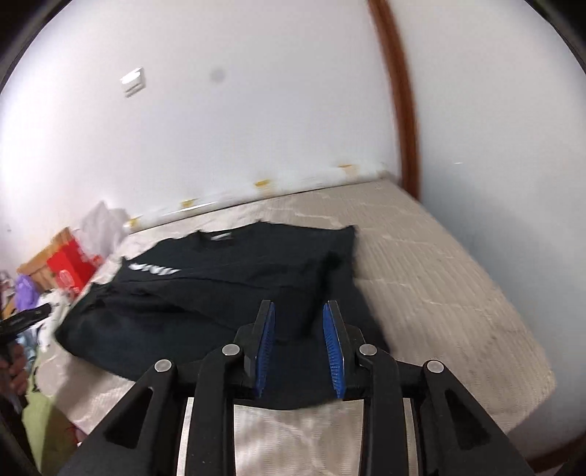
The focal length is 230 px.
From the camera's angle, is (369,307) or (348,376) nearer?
(348,376)

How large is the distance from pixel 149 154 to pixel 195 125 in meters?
0.196

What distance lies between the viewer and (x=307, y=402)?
17.6 centimetres

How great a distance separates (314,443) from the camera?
14.6cm

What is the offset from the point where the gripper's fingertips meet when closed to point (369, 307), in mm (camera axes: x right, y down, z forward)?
(88, 36, 137)

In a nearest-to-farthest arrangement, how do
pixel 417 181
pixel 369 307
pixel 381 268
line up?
pixel 369 307
pixel 381 268
pixel 417 181

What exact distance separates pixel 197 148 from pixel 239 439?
2.365 feet

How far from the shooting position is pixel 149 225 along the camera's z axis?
0.653 meters

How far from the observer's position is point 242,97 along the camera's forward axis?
1.750ft

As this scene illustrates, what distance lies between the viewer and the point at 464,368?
0.164 metres

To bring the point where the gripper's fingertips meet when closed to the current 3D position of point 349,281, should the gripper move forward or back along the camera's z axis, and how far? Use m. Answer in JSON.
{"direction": "forward", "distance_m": 0.135}

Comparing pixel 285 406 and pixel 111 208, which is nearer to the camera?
pixel 285 406

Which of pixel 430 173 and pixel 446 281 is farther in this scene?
pixel 430 173

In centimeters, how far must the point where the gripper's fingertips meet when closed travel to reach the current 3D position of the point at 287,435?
13.8

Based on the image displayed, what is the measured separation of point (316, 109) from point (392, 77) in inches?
10.87

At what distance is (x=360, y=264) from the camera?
0.334 m

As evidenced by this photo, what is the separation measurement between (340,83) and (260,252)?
551 millimetres

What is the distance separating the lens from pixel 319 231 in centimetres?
41.7

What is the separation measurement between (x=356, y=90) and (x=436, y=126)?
260 millimetres

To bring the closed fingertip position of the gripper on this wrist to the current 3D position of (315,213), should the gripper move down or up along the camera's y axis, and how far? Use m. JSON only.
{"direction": "up", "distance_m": 0.119}

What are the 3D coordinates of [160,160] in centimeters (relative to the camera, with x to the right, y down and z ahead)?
(-45.7, -29.6, 60.7)

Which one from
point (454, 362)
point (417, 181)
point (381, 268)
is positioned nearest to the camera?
point (454, 362)

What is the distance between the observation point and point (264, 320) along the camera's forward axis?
9.9 cm

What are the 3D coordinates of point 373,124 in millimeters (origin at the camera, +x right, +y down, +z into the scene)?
(236, -395, 601)

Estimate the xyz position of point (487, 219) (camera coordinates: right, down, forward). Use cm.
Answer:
(42.3, -6.8, 36.8)

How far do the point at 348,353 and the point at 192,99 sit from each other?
74.1 cm

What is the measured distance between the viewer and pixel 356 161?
66.5 centimetres
